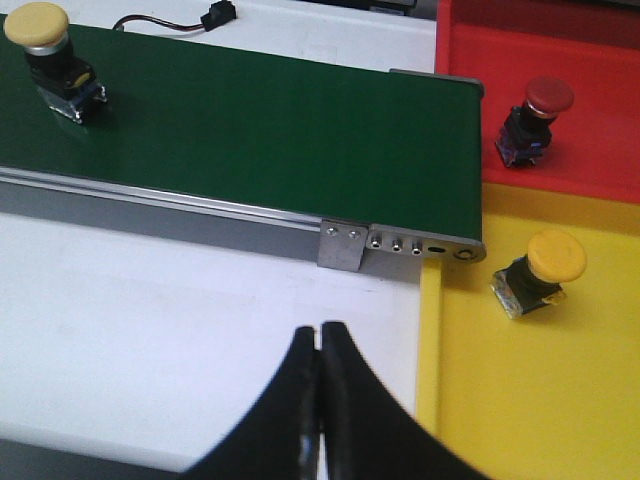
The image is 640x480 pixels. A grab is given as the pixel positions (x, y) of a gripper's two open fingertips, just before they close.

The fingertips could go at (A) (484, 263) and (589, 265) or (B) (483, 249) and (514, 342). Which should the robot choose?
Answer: A

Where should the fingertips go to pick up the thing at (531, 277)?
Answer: [[488, 282], [589, 265]]

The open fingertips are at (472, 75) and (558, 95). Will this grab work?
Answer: No

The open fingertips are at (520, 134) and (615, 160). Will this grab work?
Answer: No

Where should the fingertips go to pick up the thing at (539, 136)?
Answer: [[501, 119], [569, 119]]

